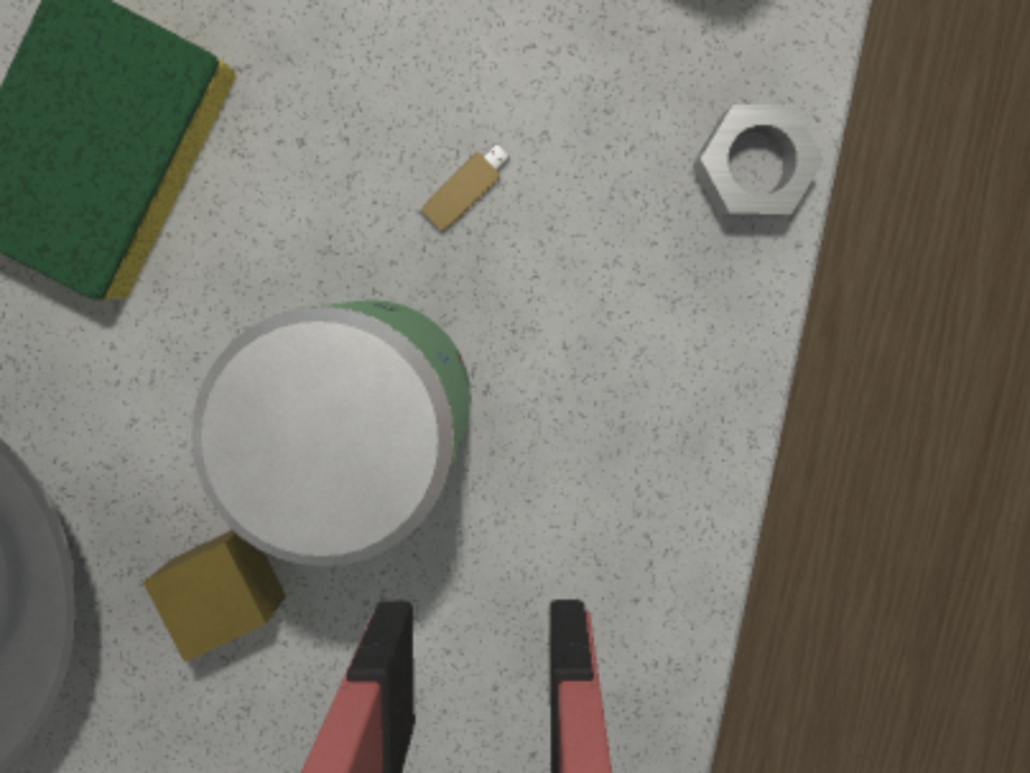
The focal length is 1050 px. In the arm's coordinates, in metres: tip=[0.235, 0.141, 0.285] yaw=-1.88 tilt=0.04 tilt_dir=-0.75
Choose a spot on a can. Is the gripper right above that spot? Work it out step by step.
Can: at (330, 429)
Spot straight below the gripper: (507, 426)
Gap right in the picture ≈ -0.048 m
Gap up in the picture ≈ 0.015 m
Picture right, in the arm's axes = (cos(yaw), sin(yaw)) = (cos(-1.88), sin(-1.88)) = (-0.304, -0.953)
Picture up, in the arm's axes = (-sin(yaw), cos(yaw)) = (0.953, -0.304)
Move = gap right × picture right + gap up × picture up = -0.048 × (-0.304, -0.953) + 0.015 × (0.953, -0.304) = (0.029, 0.041) m
Goal = tip + move = (0.235, 0.141) + (0.029, 0.041) = (0.264, 0.182) m
Distance to move = √(0.029² + 0.041²) = 0.050 m
Lined up (within 0.02 m)? 0.050 ≥ 0.02, so no
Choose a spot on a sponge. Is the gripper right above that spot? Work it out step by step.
Sponge: at (87, 141)
Spot straight below the gripper: (507, 426)
Gap right in the picture ≈ -0.145 m
Gap up in the picture ≈ 0.106 m
Picture right, in the arm's axes = (cos(yaw), sin(yaw)) = (cos(-1.88), sin(-1.88)) = (-0.304, -0.953)
Picture up, in the arm's axes = (-sin(yaw), cos(yaw)) = (0.953, -0.304)
Move = gap right × picture right + gap up × picture up = -0.145 × (-0.304, -0.953) + 0.106 × (0.953, -0.304) = (0.145, 0.106) m
Goal = tip + move = (0.235, 0.141) + (0.145, 0.106) = (0.380, 0.247) m
Distance to move = √(0.145² + 0.106²) = 0.180 m
Lined up (within 0.02 m)? 0.180 ≥ 0.02, so no
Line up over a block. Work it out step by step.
Block: at (215, 593)
Spot straight below the gripper: (507, 426)
Gap right in the picture ≈ -0.104 m
Gap up in the picture ≈ -0.054 m
Picture right, in the arm's axes = (cos(yaw), sin(yaw)) = (cos(-1.88), sin(-1.88)) = (-0.304, -0.953)
Picture up, in the arm's axes = (-sin(yaw), cos(yaw)) = (0.953, -0.304)
Move = gap right × picture right + gap up × picture up = -0.104 × (-0.304, -0.953) + (-0.054) × (0.953, -0.304) = (-0.020, 0.116) m
Goal = tip + move = (0.235, 0.141) + (-0.020, 0.116) = (0.215, 0.257) m
Distance to move = √((-0.020)² + 0.116²) = 0.118 m
Already lined up (within 0.02 m)? 0.118 ≥ 0.02, so no
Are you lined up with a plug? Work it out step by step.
Plug: at (465, 187)
Spot straight below the gripper: (507, 426)
Gap right in the picture ≈ -0.015 m
Gap up in the picture ≈ 0.091 m
Picture right, in the arm's axes = (cos(yaw), sin(yaw)) = (cos(-1.88), sin(-1.88)) = (-0.304, -0.953)
Picture up, in the arm's axes = (-sin(yaw), cos(yaw)) = (0.953, -0.304)
Move = gap right × picture right + gap up × picture up = -0.015 × (-0.304, -0.953) + 0.091 × (0.953, -0.304) = (0.091, -0.013) m
Goal = tip + move = (0.235, 0.141) + (0.091, -0.013) = (0.326, 0.128) m
Distance to move = √(0.091² + (-0.013)²) = 0.092 m
Lined up (within 0.02 m)? 0.092 ≥ 0.02, so no
